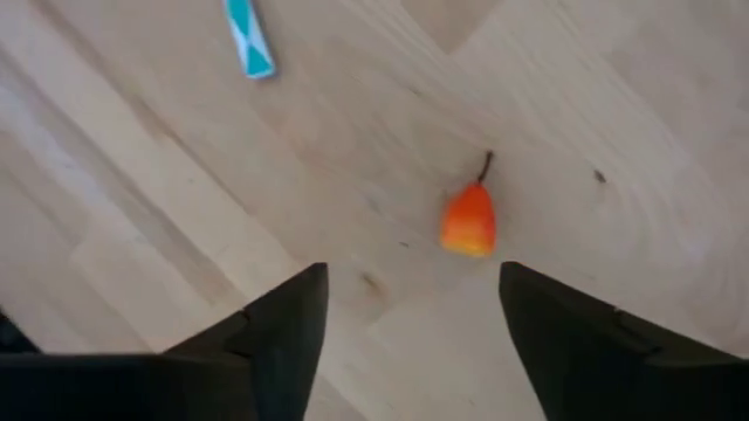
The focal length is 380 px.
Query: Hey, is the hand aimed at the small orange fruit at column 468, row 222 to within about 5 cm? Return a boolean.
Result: True
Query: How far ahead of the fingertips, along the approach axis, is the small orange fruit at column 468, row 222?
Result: 6.8 cm.
